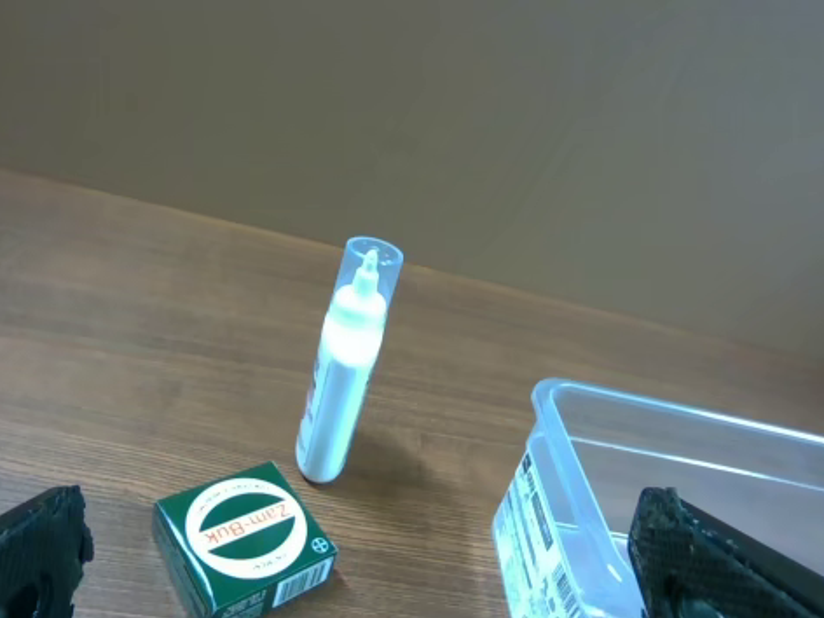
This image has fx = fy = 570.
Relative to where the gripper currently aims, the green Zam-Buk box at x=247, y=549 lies 5.2 centimeters left and 13.4 centimeters down.
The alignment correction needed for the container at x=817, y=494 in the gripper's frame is 25.5 centimeters right and 15.7 centimeters down.
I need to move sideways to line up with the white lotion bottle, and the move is 0.4 centimeters left.
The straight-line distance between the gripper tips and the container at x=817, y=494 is 34.4 centimeters.
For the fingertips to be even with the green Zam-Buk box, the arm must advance 11.1 centimeters.
